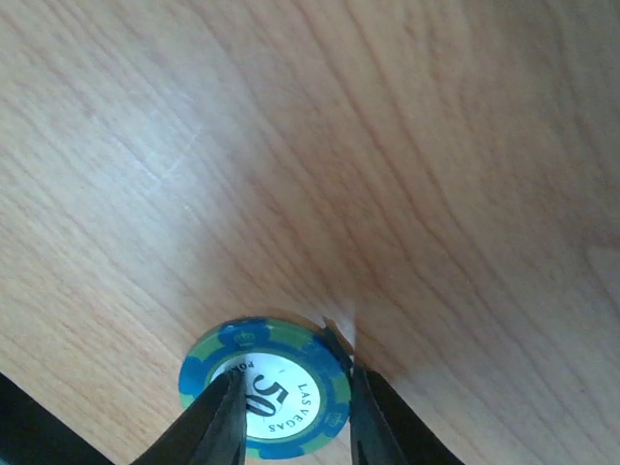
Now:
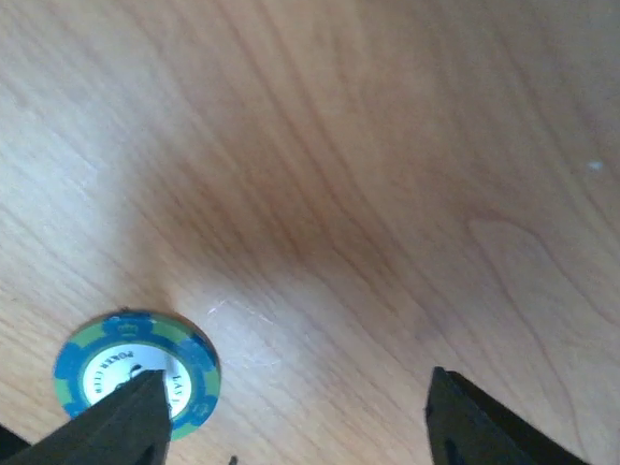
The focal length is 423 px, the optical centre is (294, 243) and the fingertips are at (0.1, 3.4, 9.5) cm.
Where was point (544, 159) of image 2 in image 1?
out of view
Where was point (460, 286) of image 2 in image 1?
[569, 324]
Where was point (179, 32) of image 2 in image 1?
[250, 30]
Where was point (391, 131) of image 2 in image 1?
[493, 139]
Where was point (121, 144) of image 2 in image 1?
[186, 153]
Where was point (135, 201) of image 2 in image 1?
[200, 213]
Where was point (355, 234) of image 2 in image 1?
[443, 260]
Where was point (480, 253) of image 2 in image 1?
[598, 287]
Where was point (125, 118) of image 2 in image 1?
[190, 125]
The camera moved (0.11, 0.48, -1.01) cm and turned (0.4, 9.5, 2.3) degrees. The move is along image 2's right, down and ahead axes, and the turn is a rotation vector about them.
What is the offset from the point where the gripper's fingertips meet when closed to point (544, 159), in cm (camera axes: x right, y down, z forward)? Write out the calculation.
In image 1: out of view, so can't triangulate
Depth ≈ 9.3 cm
Right of the camera = (x - centre x) × depth / focal length = (544 - 294) × 9.3 / 423 = 5.5 cm
Down from the camera = (y - centre y) × depth / focal length = (159 - 243) × 9.3 / 423 = -1.8 cm
Offset = (right, down, depth) - fingertips = (5.5, -1.8, 9.3) - (0.1, 3.4, 9.5) = (5.4, -5.2, -0.2) cm
Between the fingers? no
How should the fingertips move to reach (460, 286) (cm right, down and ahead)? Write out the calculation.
In image 1: (569, 324)
Lens distortion: small
With the camera's turn undone = (569, 324) rotated by (-0.4, -9.5, -2.3) degrees = (481, 311)
Parallax in y = 311 - 286 = 25 px
Pixels from centre = 311 - 243 = 68 px
Depth = (focal length × move down - pixels from centre × move ahead) / parallax = (423 × 0.48 - 68 × (-1.01)) / 25 = (203.04 - (-68.68)) / 25 = 271.72 / 25 = 10.9 cm
Right of the camera = (x - centre x) × depth / focal length = (460 - 294) × 10.9 / 423 = 4.3 cm
Down from the camera = (y - centre y) × depth / focal length = (286 - 243) × 10.9 / 423 = 1.1 cm
Offset = (right, down, depth) - fingertips = (4.3, 1.1, 10.9) - (0.1, 3.4, 9.5) = (4.2, -2.3, 1.4) cm
Between the fingers? no
